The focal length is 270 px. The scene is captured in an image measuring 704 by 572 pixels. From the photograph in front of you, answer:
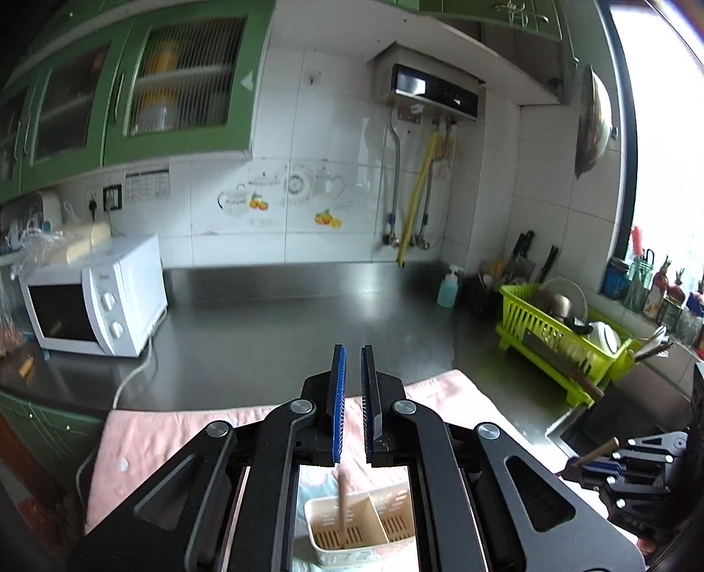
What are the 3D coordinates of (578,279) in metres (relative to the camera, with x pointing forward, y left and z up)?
(0.715, -0.786, 0.019)

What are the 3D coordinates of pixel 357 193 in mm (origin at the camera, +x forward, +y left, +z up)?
(918, -10, 318)

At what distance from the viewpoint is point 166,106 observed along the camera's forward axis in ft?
1.461

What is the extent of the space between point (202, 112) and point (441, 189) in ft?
2.894

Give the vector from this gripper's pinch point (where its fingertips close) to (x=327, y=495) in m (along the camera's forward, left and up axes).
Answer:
(0.175, 0.040, -0.272)

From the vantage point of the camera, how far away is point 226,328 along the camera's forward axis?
702mm

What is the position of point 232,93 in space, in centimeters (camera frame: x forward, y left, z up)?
(41.1, 25.0, 39.1)

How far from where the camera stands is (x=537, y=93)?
0.628 m

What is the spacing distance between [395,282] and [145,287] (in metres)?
0.888

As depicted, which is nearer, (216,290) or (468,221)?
(216,290)

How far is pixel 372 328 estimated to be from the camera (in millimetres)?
803

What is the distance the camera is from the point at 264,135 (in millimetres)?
734

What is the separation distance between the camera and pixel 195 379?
495 millimetres

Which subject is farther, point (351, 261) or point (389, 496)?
point (351, 261)

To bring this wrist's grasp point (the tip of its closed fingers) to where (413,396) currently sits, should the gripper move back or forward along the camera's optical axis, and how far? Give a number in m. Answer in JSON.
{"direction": "forward", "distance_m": 0.390}

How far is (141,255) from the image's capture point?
0.544 m

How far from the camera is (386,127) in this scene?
2.780 ft

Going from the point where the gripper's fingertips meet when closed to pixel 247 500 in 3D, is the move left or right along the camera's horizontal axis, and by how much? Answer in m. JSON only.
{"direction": "left", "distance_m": 0.021}

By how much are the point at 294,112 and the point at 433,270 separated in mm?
825

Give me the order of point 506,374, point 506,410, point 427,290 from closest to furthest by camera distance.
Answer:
point 506,410, point 506,374, point 427,290

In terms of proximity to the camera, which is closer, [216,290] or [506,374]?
[506,374]

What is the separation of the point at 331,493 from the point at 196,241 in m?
0.815

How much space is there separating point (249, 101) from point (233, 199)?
401mm

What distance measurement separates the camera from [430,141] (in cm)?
86.4

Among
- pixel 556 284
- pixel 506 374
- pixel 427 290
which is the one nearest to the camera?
pixel 506 374

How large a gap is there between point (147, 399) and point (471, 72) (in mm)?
1282

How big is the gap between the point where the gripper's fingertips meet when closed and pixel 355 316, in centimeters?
73.9
